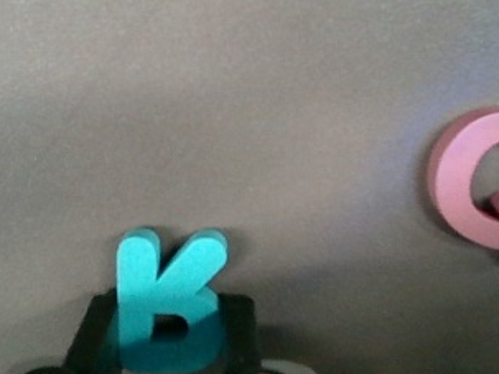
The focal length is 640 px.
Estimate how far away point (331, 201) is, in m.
0.151
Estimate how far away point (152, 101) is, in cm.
15.0
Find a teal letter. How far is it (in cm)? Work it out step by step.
Pixel: (149, 294)
Edges: (119, 301), (218, 301)
Apparent size = 218 - 119 = 99 px
Real size ≈ 2.3 cm
Distance = focal length × real size / apparent size = 640 × 2.3 / 99 = 14.9 cm
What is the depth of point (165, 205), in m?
0.153
